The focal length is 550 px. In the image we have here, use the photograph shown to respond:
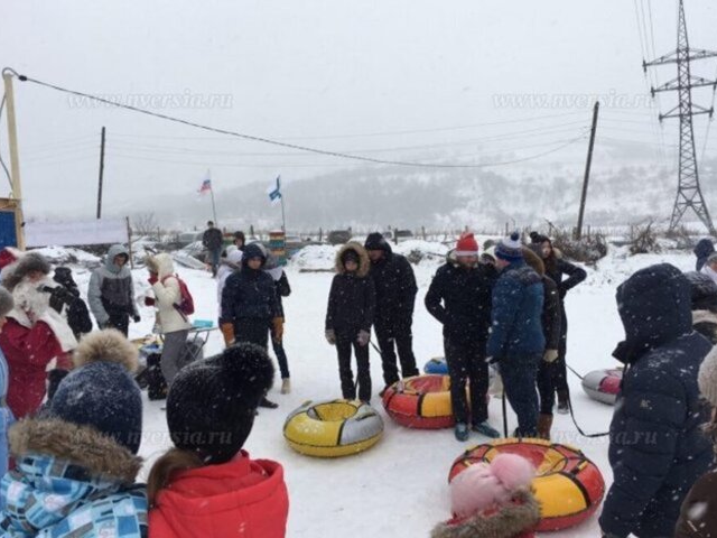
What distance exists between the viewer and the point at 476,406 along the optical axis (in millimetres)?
5266

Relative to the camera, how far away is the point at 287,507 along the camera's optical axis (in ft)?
5.49

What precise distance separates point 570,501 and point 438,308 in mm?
2053

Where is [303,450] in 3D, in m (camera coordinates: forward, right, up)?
(4.92, -0.49, -1.61)

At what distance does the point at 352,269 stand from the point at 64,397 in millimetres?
4310

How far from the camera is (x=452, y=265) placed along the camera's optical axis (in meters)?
5.14

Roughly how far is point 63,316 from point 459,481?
12.1ft

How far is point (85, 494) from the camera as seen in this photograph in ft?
5.02

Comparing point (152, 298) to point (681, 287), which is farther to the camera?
point (152, 298)

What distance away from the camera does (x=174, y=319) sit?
6087 millimetres

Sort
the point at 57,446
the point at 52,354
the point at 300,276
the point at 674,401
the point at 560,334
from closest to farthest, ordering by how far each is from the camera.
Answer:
the point at 57,446, the point at 674,401, the point at 52,354, the point at 560,334, the point at 300,276

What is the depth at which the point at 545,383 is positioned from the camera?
16.8 feet

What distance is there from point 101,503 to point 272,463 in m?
0.49

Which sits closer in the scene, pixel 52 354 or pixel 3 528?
pixel 3 528

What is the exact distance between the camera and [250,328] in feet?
19.9

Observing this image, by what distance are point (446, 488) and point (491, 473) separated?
2880mm

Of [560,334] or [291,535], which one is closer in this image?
[291,535]

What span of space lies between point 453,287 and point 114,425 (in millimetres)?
3801

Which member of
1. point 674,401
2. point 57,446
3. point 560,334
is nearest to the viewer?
point 57,446

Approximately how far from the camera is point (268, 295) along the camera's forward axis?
20.1ft

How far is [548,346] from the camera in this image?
16.4 ft

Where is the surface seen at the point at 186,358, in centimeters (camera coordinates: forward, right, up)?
(648, -201, -104)

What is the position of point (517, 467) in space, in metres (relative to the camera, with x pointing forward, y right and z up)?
(1.67, 0.48, -0.60)
